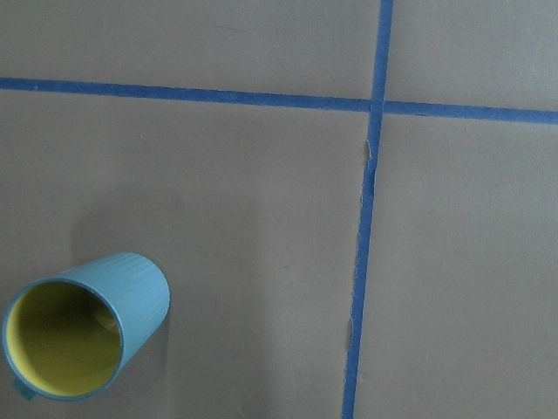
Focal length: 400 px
Prompt: how far is the spot at pixel (333, 333) from the spot at pixel (429, 229) in real life
Measure in metres.
Response: Around 0.120 m.

Prompt: Under 0.8 m from the camera, the spot at pixel (88, 220)? Return a boolean.
Response: True

Prompt: Tell me how far into the scene the spot at pixel (333, 333) sits, measured from the camera. Measure in metres.
Response: 0.347 m, roughly.

Prompt: How far does the camera sit from the spot at pixel (336, 64) (metres)?
Response: The depth is 0.328 m.

Prompt: Depth estimate for the spot at pixel (429, 229), please. Measure in metres.
Response: Depth: 0.335 m.

Prompt: Of the spot at pixel (479, 257) and the spot at pixel (41, 289), which lies nearer to the camera?
Response: The spot at pixel (41, 289) sits closer.

Prompt: What is the distance between the camera and the spot at pixel (533, 182) (metres)?
Response: It's about 0.327 m away.

